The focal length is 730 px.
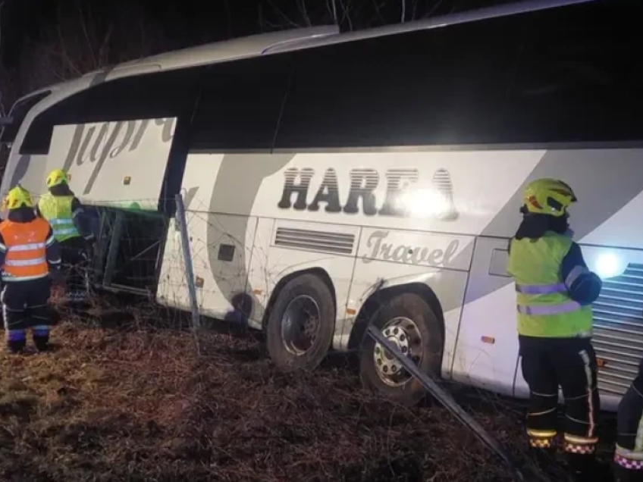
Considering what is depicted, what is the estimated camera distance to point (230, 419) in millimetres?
5320

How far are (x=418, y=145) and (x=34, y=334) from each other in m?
4.39

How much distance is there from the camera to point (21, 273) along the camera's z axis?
7.50 m

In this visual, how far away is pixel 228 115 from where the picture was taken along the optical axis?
7.77 meters

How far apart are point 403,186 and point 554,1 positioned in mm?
1799

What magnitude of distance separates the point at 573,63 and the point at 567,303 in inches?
65.2

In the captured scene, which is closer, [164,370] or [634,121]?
[634,121]

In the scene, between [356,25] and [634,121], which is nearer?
[634,121]

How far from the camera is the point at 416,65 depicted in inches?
235

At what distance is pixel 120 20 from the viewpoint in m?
20.7

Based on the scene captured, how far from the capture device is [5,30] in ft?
68.3

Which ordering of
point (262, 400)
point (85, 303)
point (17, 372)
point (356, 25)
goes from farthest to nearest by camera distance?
point (356, 25)
point (85, 303)
point (17, 372)
point (262, 400)

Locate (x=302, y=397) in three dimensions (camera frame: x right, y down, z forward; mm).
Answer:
(-143, 1202, 5594)

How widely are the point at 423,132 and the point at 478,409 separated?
2.23 metres

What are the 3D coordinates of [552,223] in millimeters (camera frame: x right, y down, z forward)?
(1446, -112, 4563)

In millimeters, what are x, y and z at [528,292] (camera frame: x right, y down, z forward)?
(1324, 327, 4652)

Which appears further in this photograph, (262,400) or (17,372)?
(17,372)

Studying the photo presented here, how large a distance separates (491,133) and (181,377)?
3253 millimetres

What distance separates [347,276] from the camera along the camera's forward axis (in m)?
6.36

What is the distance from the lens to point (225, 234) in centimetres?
764

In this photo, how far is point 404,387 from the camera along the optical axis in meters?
5.75

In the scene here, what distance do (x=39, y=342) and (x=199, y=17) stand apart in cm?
1339

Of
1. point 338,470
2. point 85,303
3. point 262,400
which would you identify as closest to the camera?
point 338,470
